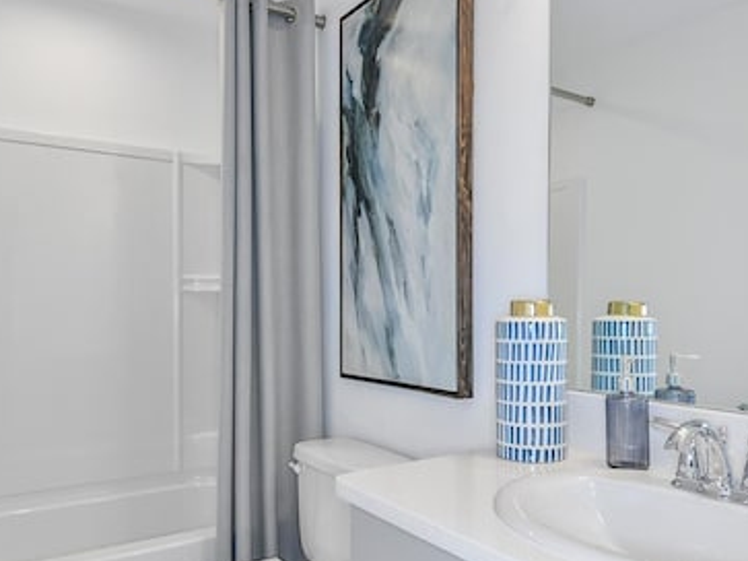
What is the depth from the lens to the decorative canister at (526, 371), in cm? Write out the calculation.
Edges: (530, 298), (530, 463)
Real size parallel to the image plane ≈ 31.9 cm
Size in the image = 463 - 298 = 165 px
Focal length ≈ 650 px
Depth = focal length × real size / size in the image = 650 × 31.9 / 165 = 125.7 cm
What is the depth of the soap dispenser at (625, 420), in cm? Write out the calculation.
Edges: (628, 356), (627, 470)
Real size parallel to the image plane ≈ 20.4 cm
Size in the image = √((628 - 627)² + (470 - 356)²) = 114 px
Depth = focal length × real size / size in the image = 650 × 20.4 / 114 = 116.3 cm
